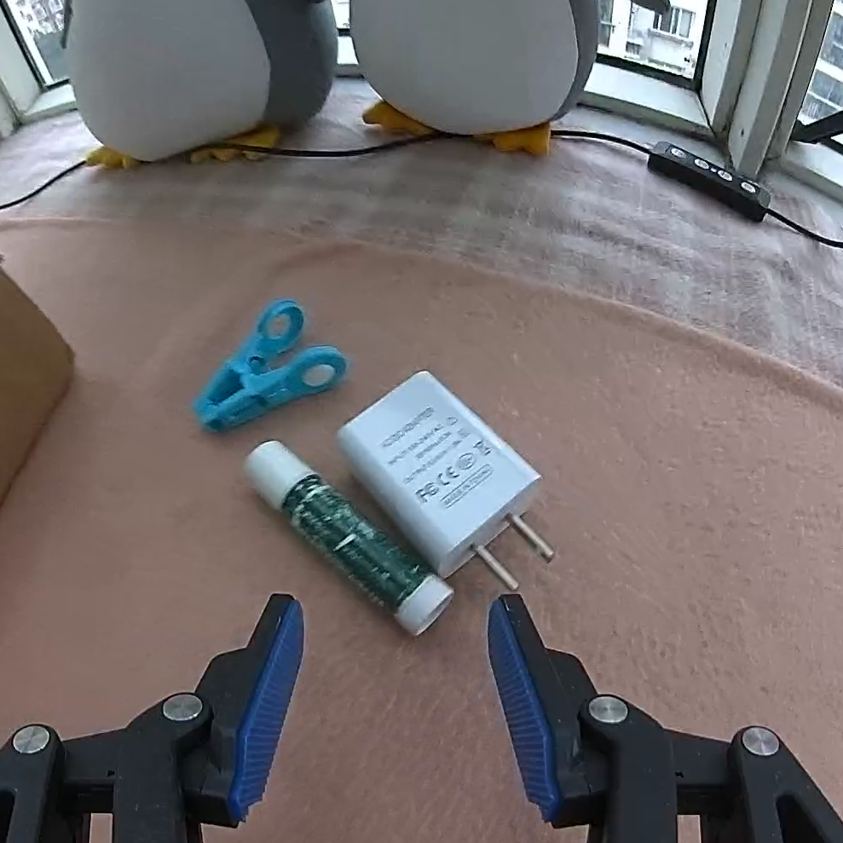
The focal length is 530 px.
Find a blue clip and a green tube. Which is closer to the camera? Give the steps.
Blue clip: at (264, 380), depth ~ 16.5 cm
Green tube: at (349, 538), depth ~ 13.8 cm
Depths: 13.8 < 16.5
Closer to the camera: green tube
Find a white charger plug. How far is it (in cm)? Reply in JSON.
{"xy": [443, 478], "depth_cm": 13.4}
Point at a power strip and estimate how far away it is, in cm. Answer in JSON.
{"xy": [712, 180], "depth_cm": 20.4}
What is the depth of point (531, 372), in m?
0.172
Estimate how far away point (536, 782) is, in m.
0.070
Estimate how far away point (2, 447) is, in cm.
16.3
